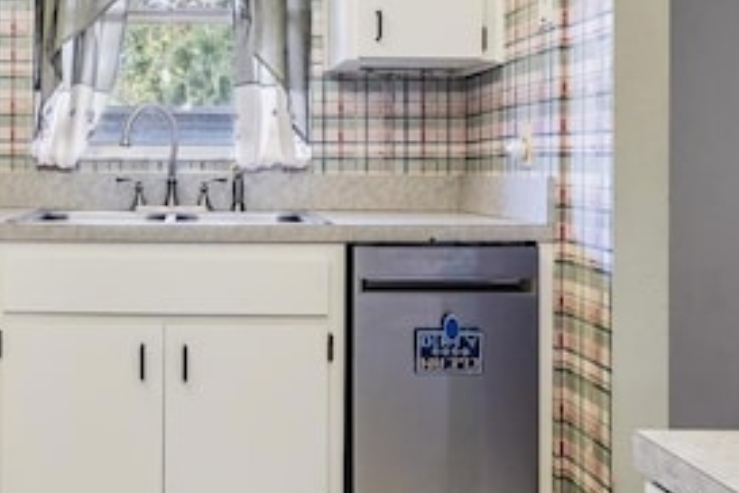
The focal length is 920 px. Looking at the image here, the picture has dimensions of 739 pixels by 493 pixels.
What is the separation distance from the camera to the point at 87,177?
2872 mm

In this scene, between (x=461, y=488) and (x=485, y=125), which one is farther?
(x=485, y=125)

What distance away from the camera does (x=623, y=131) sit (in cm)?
217

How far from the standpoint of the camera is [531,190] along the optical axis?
100 inches

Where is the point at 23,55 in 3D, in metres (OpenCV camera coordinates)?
(-1.12, -0.62, 2.82)

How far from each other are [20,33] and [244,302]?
1.25m

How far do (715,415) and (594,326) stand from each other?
1.74 m

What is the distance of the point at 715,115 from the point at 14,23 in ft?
8.43

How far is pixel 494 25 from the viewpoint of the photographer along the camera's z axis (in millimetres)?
2743

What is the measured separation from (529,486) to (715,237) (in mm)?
1640

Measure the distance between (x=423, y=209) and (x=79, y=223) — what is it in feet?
3.96

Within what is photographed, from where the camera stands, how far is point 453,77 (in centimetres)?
308

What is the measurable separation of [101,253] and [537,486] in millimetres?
1247

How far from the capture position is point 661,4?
216 centimetres

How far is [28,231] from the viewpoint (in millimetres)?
2221

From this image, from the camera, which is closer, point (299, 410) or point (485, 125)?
point (299, 410)

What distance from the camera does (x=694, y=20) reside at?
3678 millimetres

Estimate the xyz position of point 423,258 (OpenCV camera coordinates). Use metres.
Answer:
(0.12, 0.03, 2.41)

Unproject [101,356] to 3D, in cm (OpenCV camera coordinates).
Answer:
(-68, 28, 227)

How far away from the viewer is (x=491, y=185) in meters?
2.85

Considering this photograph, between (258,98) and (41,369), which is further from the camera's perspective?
(258,98)
